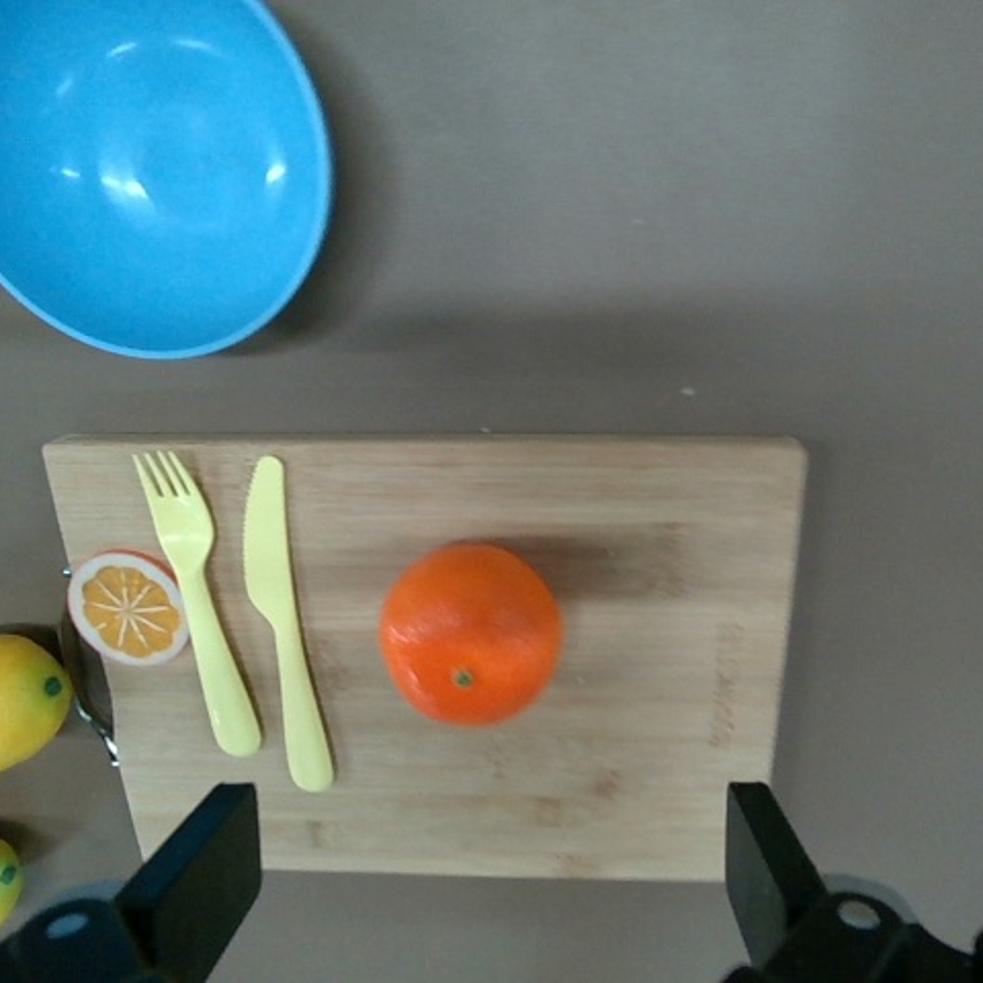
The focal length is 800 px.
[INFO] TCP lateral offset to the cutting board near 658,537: right: 2.3 inches
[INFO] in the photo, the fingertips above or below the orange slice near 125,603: below
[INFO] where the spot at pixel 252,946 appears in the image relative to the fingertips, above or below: below
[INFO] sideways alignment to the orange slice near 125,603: left: 7.2 inches
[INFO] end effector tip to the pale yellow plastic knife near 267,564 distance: 8.8 inches
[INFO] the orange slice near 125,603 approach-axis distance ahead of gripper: 7.8 inches
